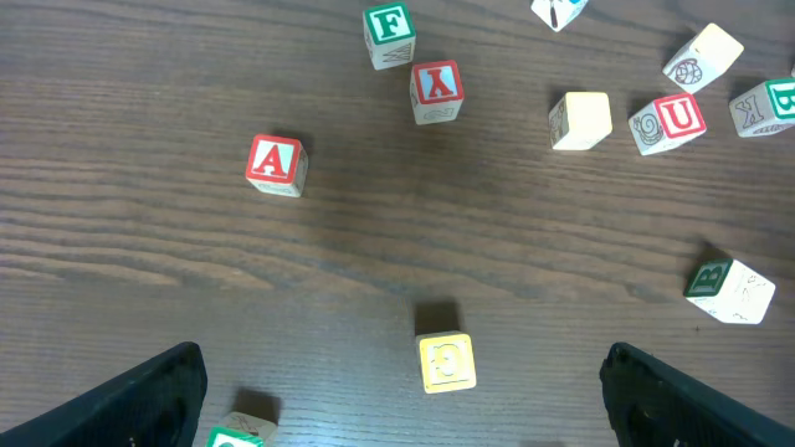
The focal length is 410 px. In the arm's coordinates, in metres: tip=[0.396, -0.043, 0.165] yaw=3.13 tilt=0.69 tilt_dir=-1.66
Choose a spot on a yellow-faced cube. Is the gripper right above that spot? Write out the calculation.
Yellow-faced cube: at (445, 348)
Where the gripper would land: (380, 336)
Error right in the image ≈ 0.037 m
Error up in the image ≈ -0.005 m
Image right, in the arm's axes = (cos(yaw), sin(yaw)) = (cos(3.13), sin(3.13)) = (-1.000, 0.012)
Image up, in the arm's axes = (-sin(yaw), cos(yaw)) = (-0.012, -1.000)
Move = error right × image right + error up × image up = 0.037 × (-1.000, 0.012) + (-0.005) × (-0.012, -1.000) = (-0.037, 0.005) m
Goal = tip + move = (0.396, -0.043) + (-0.037, 0.005) = (0.359, -0.038) m
Length of the move = √((-0.037)² + 0.005²) = 0.037 m
Lined up (within 0.02 m)? 0.037 ≥ 0.02, so no
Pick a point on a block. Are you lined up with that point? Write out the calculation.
Block: at (729, 291)
Where the gripper would land: (380, 336)
Error right in the image ≈ 0.216 m
Error up in the image ≈ 0.031 m
Image right, in the arm's axes = (cos(yaw), sin(yaw)) = (cos(3.13), sin(3.13)) = (-1.000, 0.012)
Image up, in the arm's axes = (-sin(yaw), cos(yaw)) = (-0.012, -1.000)
Move = error right × image right + error up × image up = 0.216 × (-1.000, 0.012) + 0.031 × (-0.012, -1.000) = (-0.216, -0.028) m
Goal = tip + move = (0.396, -0.043) + (-0.216, -0.028) = (0.180, -0.071) m
Length of the move = √((-0.216)² + (-0.028)²) = 0.218 m
Lined up (within 0.02 m)? 0.218 ≥ 0.02, so no
